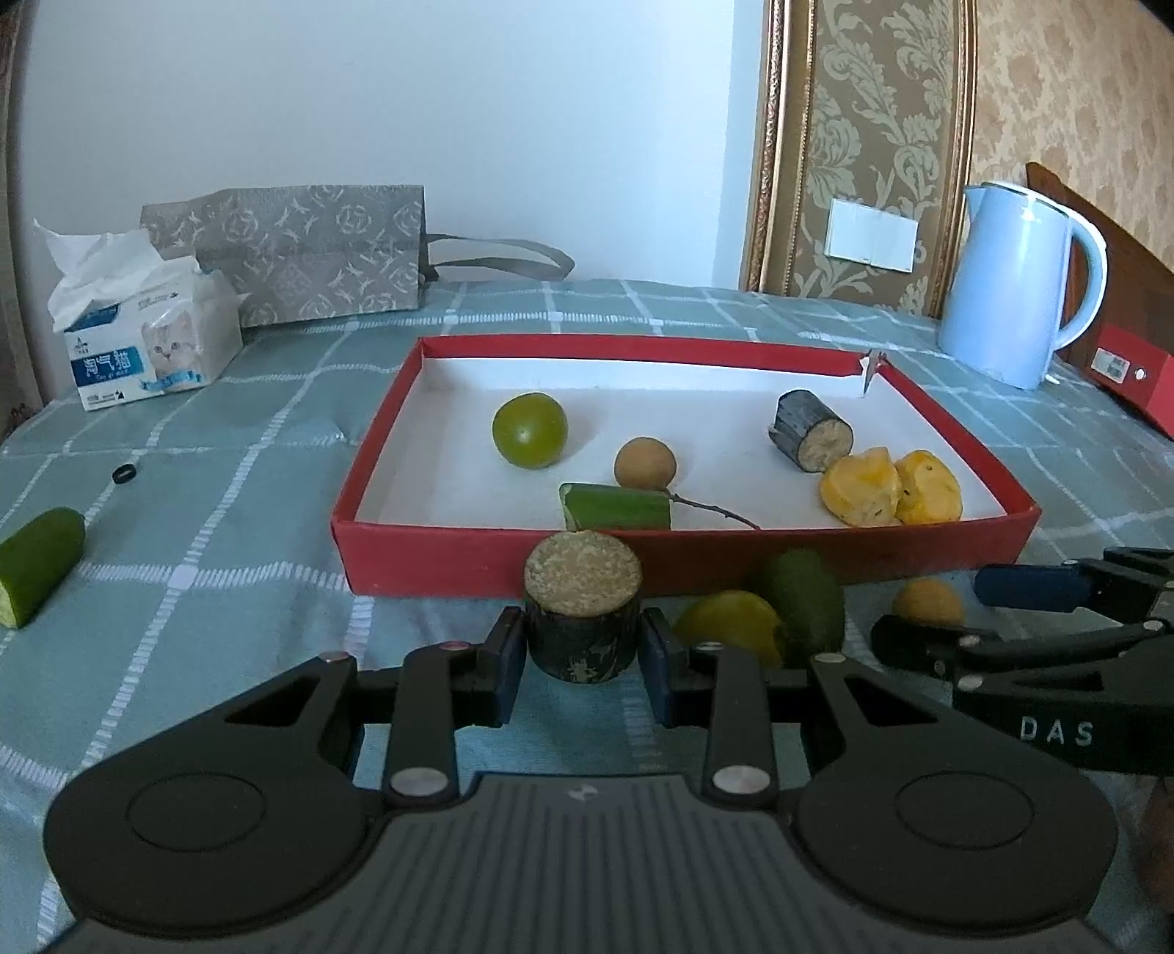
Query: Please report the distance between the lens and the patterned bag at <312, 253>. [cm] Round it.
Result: 42 cm
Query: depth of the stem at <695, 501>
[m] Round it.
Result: 0.25 m
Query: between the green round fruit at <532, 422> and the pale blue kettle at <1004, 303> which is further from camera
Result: the pale blue kettle
